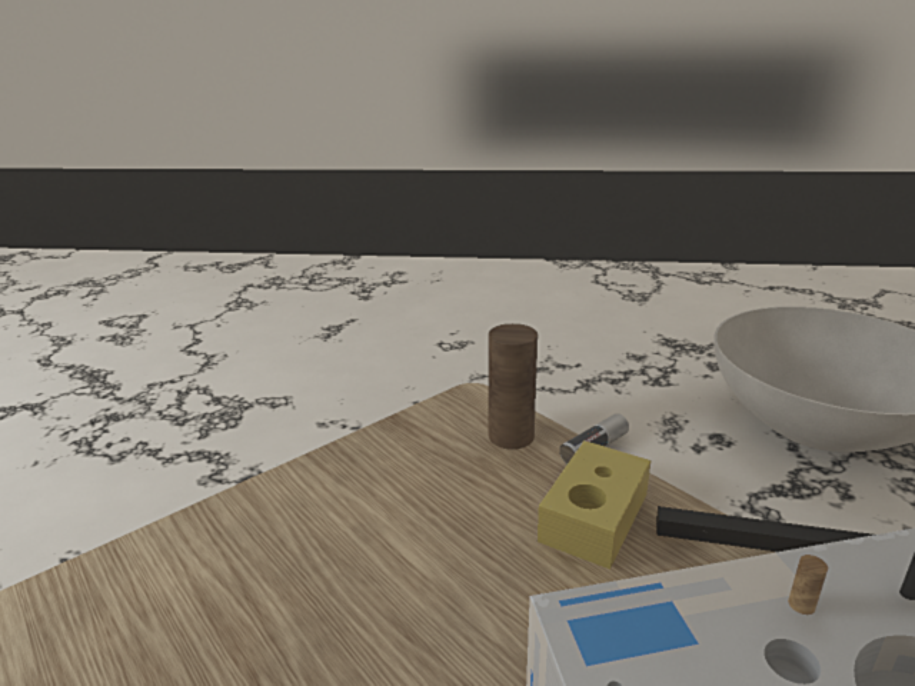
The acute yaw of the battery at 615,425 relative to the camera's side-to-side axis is 40°.
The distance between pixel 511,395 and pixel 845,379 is 24.0 cm.
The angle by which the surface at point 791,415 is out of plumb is 25°.
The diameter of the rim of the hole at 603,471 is 0.9 cm.
